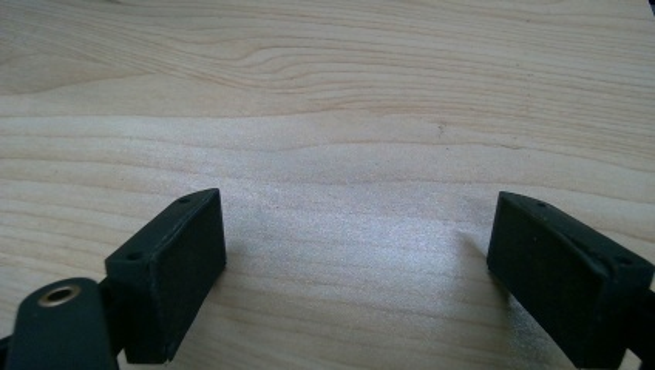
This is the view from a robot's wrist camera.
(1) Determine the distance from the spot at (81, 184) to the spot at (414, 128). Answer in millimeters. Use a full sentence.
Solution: In the real scene, the spot at (81, 184) and the spot at (414, 128) are separated by 119 millimeters, point to point.
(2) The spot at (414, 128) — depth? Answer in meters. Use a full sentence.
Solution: Along the camera's viewing axis, the spot at (414, 128) is 0.125 meters out.
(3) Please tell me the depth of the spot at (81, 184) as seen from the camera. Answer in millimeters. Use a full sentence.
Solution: From where the picture was taken, the spot at (81, 184) is about 113 millimeters away.
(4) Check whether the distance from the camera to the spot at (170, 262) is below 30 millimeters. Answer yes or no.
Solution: no
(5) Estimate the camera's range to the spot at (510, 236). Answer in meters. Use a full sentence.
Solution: From the viewpoint of this photo, the spot at (510, 236) is 0.078 meters away.
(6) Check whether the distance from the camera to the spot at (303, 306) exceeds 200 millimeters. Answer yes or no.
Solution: no
